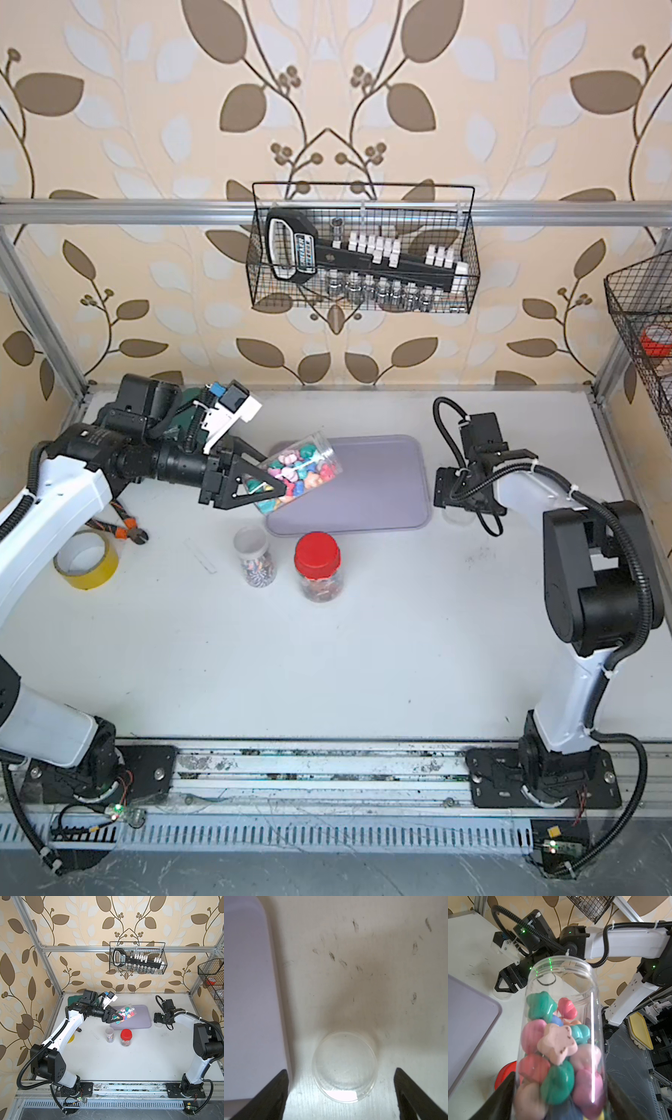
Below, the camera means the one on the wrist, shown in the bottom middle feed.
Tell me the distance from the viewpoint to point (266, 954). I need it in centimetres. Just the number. 13.8
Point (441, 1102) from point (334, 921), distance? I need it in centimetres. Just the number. 20.3
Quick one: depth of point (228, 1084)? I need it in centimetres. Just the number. 14.6
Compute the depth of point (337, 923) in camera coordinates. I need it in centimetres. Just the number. 13.1
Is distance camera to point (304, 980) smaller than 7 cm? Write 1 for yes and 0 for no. 0
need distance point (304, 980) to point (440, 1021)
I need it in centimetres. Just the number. 14.4
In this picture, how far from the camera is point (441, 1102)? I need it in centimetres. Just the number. 12.4
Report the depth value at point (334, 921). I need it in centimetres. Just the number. 13.1
